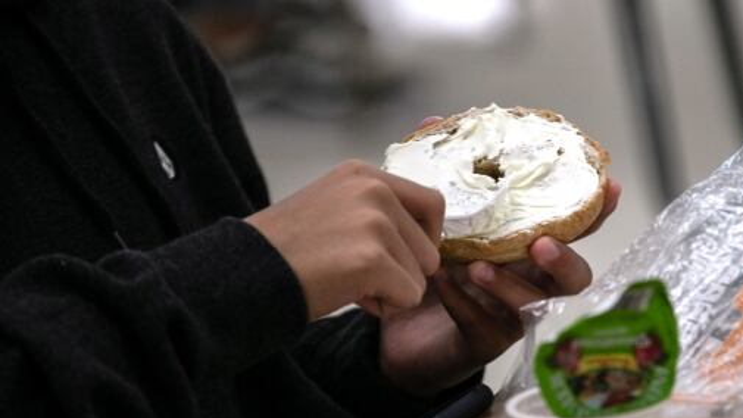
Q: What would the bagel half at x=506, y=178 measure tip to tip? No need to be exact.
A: 0.1m
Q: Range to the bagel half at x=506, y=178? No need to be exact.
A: 1.3m
